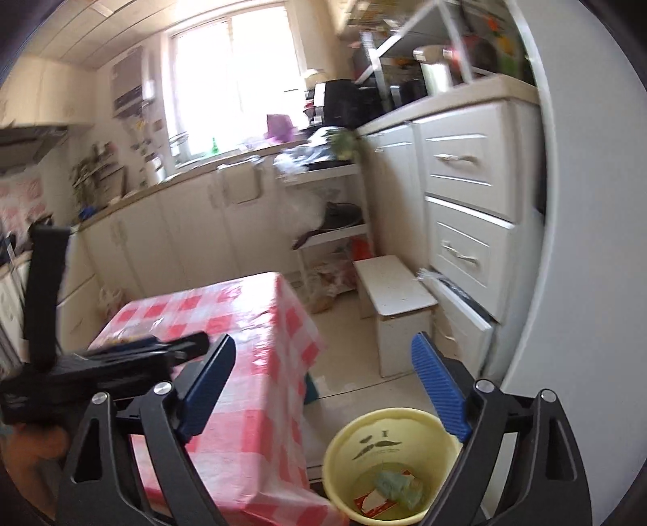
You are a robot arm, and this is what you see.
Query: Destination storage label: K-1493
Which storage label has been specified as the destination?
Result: The specified destination storage label is K-1493.
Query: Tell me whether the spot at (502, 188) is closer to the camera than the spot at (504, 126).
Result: No
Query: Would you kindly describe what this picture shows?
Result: The picture shows a kitchen with pale cabinets and drawers beneath a bright window, a table covered with a red and white checkered cloth, a small white stool, a yellow bin containing some refuse, and black gripper jaws in the foreground.
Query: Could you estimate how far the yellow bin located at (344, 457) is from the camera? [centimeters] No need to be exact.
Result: Approx. 36 cm
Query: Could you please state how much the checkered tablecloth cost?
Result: The price of the tablecloth cannot be determined from the photo.
